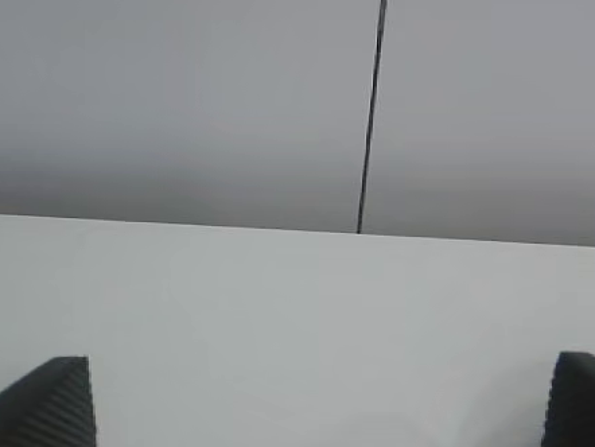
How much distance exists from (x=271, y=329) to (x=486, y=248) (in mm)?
198

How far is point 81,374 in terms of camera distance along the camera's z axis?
11.8 cm

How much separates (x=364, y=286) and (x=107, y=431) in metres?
0.210

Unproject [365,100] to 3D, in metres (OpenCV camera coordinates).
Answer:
(0.058, -0.106, 0.597)

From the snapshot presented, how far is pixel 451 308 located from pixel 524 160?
192 mm

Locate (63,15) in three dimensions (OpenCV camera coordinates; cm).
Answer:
(-18.5, -16.5, 56.8)

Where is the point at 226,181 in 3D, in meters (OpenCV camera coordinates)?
(-0.066, -0.040, 0.654)

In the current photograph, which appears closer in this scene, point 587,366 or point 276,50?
point 587,366

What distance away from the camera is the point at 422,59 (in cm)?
57.3

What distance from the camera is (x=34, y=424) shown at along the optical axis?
0.331 ft

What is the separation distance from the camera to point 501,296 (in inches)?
20.43

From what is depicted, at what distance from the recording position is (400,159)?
63.2 centimetres

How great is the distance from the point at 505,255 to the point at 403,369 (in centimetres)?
15.7

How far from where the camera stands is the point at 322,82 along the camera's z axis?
59.0cm

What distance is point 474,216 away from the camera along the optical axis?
66.4cm

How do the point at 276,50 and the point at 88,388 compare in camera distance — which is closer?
the point at 88,388

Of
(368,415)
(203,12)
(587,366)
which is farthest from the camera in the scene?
(203,12)

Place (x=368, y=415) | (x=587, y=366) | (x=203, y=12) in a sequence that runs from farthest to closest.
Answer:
(x=203, y=12), (x=368, y=415), (x=587, y=366)

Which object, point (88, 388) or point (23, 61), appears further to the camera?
point (23, 61)

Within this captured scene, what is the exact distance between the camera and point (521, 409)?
43.3 cm

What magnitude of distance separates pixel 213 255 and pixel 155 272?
0.047 m

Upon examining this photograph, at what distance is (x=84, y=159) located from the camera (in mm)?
648

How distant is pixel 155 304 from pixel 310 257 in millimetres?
125
